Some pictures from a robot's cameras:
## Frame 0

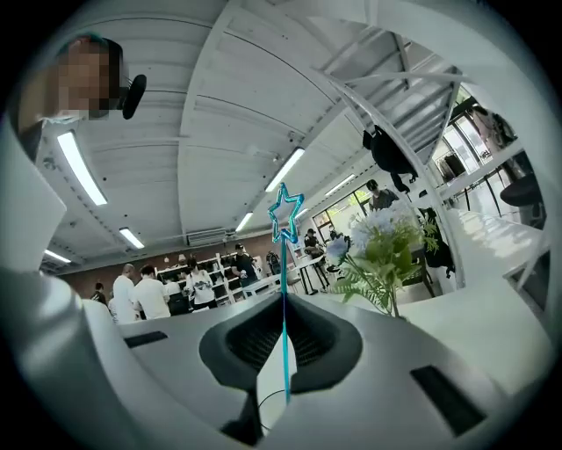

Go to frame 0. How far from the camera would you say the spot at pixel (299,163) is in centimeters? about 327 cm
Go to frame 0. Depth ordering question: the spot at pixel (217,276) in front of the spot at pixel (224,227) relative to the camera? yes
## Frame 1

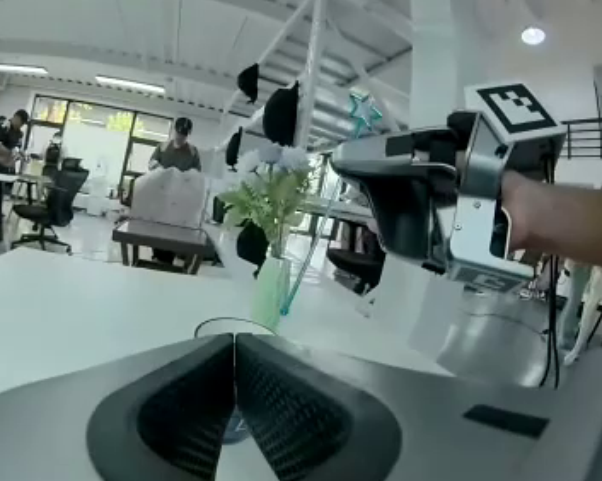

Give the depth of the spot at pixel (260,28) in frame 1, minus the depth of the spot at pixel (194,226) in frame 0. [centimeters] -143 cm
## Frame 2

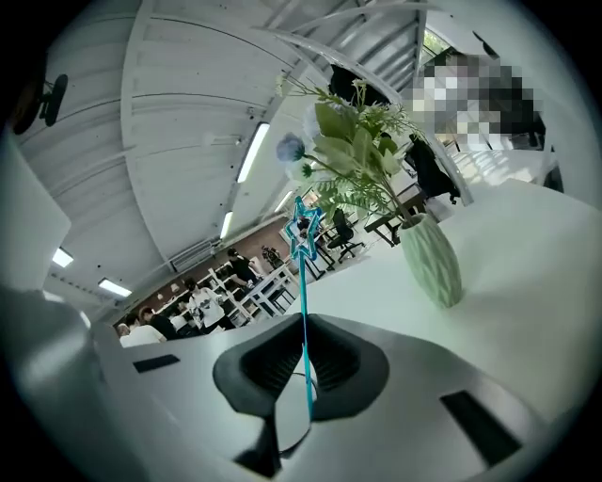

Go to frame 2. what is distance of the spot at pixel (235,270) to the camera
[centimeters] about 299 cm
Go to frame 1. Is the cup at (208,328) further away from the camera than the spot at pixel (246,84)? no
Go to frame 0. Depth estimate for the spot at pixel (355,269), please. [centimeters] about 21 cm
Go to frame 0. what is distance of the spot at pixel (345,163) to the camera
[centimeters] about 389 cm
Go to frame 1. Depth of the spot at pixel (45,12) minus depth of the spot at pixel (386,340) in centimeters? about 99 cm
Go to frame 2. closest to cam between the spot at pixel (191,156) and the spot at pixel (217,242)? the spot at pixel (191,156)
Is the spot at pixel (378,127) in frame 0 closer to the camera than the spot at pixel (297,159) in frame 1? no
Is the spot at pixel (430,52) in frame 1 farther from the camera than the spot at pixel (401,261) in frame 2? yes
